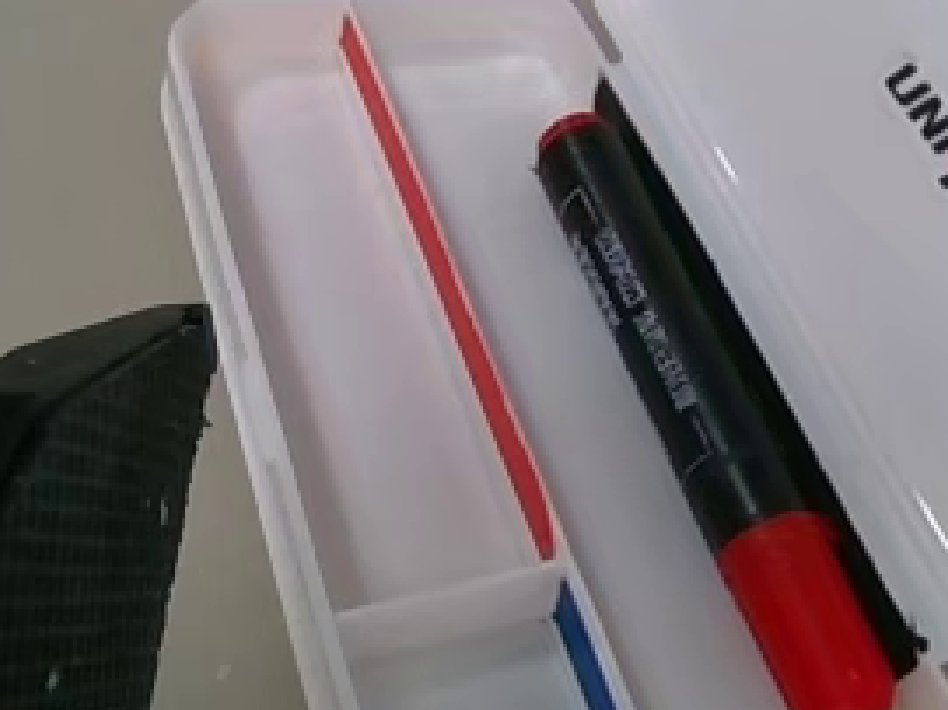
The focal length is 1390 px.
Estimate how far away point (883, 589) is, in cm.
21.2
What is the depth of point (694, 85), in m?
0.27
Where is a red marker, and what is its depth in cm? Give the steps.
Location: (771, 543)
Endpoints: (668, 452), (753, 410)
Size in the image = √((753 - 668)² + (452 - 410)²) = 95 px
Real size ≈ 1.6 cm
Distance = focal length · real size / size in the image = 1390 · 1.6 / 95 = 23.4 cm
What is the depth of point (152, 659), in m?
0.09
